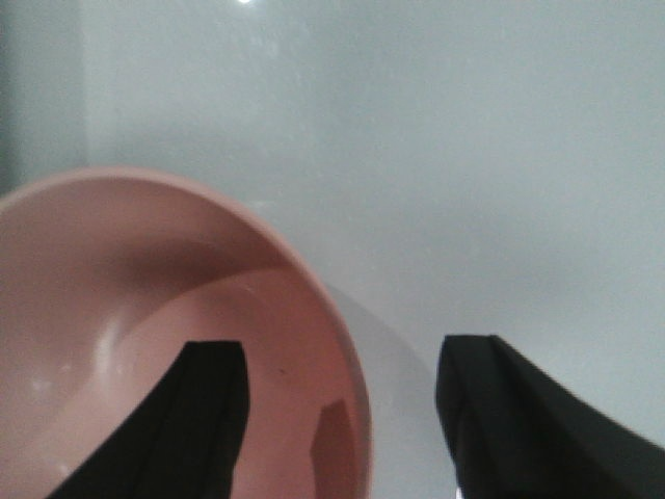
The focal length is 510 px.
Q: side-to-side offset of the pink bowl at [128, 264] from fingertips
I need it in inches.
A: left by 2.8
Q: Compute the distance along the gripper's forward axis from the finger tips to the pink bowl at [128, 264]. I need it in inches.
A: 2.4
